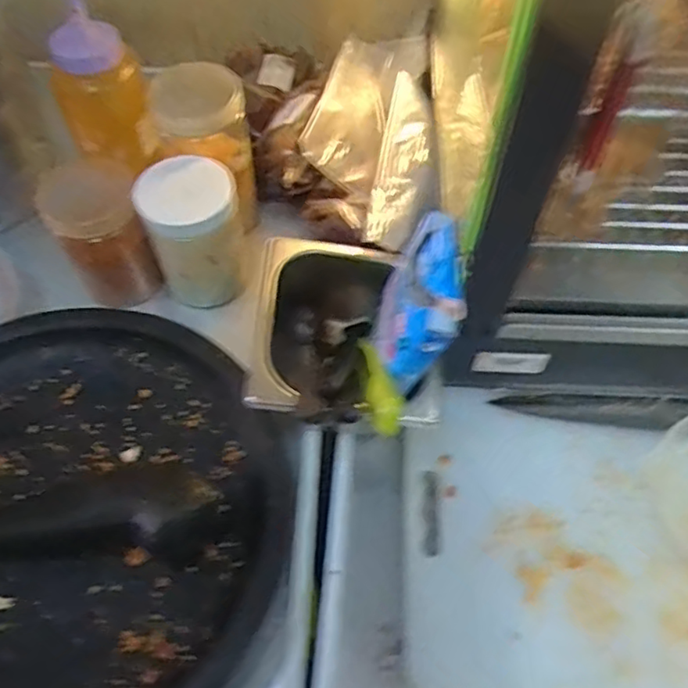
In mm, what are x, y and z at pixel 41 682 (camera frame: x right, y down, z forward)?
(-216, 242, 448)

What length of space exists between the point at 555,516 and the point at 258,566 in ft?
0.848

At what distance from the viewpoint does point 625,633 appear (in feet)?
1.608

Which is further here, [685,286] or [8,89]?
[8,89]

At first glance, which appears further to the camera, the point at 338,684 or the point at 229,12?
the point at 229,12

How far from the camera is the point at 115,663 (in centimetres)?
45.2

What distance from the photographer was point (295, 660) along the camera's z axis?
496mm

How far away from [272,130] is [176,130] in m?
0.125

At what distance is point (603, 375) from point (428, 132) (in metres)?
0.307

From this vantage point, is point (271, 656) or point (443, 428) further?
point (443, 428)

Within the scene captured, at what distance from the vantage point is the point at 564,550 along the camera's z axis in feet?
1.726

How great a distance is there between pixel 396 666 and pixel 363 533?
0.354ft

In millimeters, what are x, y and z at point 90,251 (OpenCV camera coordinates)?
(-248, -91, 613)

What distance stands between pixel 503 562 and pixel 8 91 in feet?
2.168

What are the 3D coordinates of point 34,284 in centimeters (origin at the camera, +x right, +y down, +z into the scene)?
(-32.2, -6.2, 65.2)

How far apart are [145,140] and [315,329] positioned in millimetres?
263

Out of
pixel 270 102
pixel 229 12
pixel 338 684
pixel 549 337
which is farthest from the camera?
pixel 229 12

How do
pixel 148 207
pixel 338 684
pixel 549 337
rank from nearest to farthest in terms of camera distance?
pixel 338 684
pixel 549 337
pixel 148 207

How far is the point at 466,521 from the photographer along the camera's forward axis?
0.549m

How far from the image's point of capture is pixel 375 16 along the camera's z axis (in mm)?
844

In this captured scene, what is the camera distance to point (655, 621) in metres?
0.493

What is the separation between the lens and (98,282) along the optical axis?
65.1 centimetres

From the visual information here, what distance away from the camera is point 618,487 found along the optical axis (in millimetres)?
559
